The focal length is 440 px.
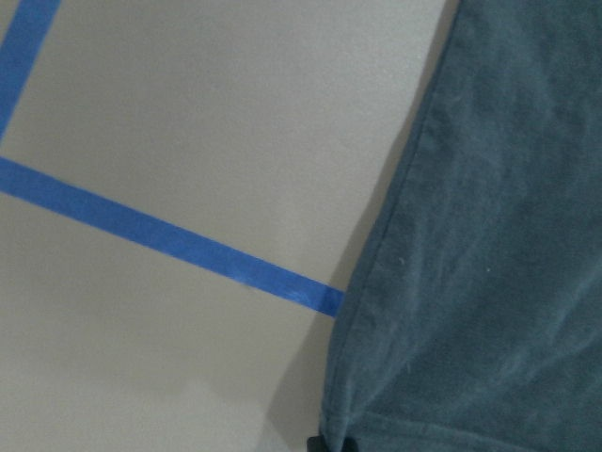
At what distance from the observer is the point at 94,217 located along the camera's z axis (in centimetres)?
14.1

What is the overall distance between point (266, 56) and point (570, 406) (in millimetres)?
195

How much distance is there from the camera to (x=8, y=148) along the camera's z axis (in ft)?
0.440

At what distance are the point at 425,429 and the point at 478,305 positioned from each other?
0.054 metres

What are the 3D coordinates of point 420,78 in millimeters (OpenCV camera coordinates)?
(44, -55, 160)

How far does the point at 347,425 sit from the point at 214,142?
11.2 cm

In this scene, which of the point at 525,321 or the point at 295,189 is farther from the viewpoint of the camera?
the point at 525,321

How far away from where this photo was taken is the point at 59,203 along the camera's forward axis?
13.8 centimetres

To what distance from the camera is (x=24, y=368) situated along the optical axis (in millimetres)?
140

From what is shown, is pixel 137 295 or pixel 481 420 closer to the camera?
pixel 137 295

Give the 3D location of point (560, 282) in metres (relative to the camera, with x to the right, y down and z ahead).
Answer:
(0.106, 0.022, 0.178)

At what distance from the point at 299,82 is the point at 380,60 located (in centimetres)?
3.1

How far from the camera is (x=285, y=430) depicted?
161 millimetres

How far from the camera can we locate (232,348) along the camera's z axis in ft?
0.506

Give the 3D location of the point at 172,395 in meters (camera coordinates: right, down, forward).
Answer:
(-0.044, 0.057, 0.151)

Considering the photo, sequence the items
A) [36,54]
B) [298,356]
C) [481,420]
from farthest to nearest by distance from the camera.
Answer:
1. [481,420]
2. [298,356]
3. [36,54]

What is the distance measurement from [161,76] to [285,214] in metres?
0.060

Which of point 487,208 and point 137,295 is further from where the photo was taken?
point 487,208

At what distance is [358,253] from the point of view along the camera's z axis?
16.1 cm

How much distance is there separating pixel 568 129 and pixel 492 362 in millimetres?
99

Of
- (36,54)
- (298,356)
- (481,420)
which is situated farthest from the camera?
(481,420)

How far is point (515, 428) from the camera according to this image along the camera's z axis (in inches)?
7.45

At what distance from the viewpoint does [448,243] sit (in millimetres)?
167
